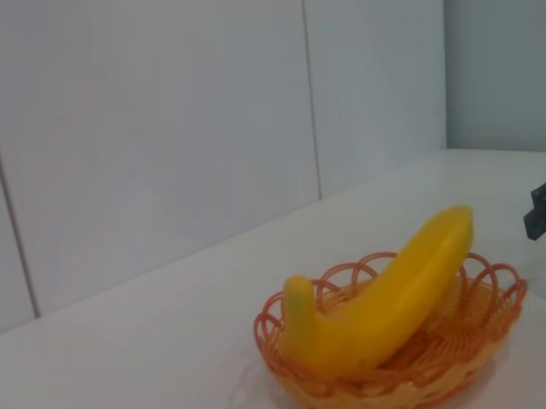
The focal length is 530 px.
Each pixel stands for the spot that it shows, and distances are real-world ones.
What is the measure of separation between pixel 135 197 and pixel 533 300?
1.160 ft

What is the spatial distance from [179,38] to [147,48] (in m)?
0.039

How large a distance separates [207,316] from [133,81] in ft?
0.754

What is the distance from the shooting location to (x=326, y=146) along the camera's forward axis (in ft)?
2.360

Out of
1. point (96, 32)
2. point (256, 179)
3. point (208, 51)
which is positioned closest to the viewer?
point (96, 32)

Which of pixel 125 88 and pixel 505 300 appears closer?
pixel 505 300

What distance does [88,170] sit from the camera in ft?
1.568

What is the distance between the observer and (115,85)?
1.596 feet

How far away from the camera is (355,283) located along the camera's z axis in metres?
0.375

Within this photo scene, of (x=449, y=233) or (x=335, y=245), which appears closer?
(x=449, y=233)

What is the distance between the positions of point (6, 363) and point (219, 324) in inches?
6.20

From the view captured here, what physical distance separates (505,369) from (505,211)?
31.8 centimetres

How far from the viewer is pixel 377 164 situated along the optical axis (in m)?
0.819

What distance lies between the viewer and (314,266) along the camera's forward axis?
0.509m

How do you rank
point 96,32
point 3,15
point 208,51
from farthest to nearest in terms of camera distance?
point 208,51 → point 96,32 → point 3,15

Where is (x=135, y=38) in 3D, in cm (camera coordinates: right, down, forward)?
(-12.7, -15.4, 49.6)

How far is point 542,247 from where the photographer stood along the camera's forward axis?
0.497 metres

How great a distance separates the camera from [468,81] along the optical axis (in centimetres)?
93.9

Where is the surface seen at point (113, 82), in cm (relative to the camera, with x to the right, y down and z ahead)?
(-14.4, -11.0, 48.5)

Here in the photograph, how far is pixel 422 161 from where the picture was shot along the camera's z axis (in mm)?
888

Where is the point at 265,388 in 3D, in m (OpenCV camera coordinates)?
(-0.005, 0.113, 0.330)

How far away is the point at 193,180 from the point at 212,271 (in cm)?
10.4

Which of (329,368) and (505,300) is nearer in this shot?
(329,368)
